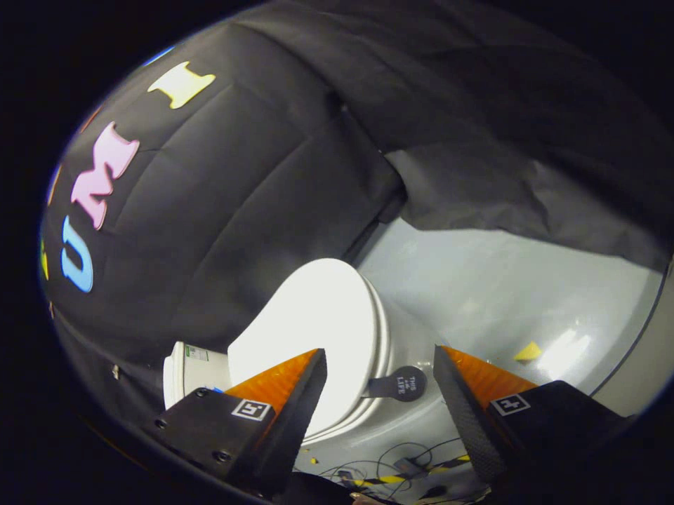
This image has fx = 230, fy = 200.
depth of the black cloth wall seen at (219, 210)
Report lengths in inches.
approximately 24.8in
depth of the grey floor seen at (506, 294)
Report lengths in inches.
approximately 19.7in
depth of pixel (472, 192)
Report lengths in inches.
approximately 24.5in
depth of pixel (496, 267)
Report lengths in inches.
approximately 22.1in
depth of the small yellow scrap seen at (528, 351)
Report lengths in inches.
approximately 13.8in
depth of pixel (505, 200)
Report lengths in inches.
approximately 21.2in
